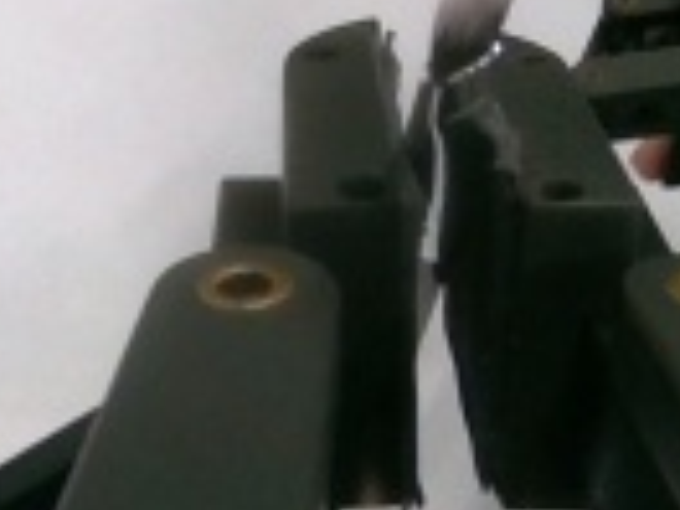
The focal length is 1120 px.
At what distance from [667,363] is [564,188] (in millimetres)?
19

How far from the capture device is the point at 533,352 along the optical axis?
8.8 centimetres

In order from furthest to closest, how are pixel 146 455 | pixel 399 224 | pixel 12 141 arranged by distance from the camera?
pixel 12 141 > pixel 399 224 > pixel 146 455

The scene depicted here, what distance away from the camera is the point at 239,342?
0.247ft

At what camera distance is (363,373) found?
9.2 cm

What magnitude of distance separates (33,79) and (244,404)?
0.895 feet

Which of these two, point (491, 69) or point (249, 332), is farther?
point (491, 69)

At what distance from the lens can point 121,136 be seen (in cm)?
32.6

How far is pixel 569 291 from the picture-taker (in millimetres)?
86

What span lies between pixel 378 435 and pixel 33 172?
0.228m

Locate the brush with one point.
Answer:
(471, 12)

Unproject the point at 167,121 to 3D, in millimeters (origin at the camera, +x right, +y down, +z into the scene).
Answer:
(-52, -41, 341)

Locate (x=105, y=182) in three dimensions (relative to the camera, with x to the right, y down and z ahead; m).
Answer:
(-0.065, -0.020, 0.312)

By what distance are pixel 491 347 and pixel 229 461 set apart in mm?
33

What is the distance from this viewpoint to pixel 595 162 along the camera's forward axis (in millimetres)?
90

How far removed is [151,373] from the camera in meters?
0.072

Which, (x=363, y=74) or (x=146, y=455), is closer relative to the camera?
(x=146, y=455)

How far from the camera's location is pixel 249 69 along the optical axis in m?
0.378
